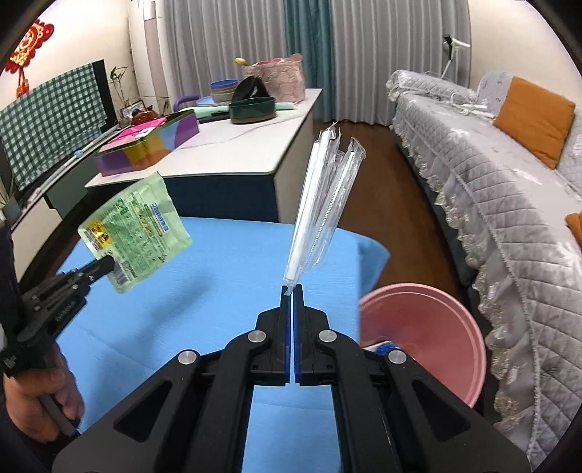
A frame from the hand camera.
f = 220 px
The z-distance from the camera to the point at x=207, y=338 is 9.8 inches.
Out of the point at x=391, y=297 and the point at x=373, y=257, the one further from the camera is the point at x=373, y=257.
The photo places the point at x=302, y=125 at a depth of 21.9 inches.
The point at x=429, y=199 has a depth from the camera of 32.3 inches.
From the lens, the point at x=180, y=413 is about 1.7 inches away.
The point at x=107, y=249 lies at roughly 7.3 inches from the camera.
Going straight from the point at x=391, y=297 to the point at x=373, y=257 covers 4.4 inches.
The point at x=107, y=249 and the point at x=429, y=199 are 40.9 inches apart.
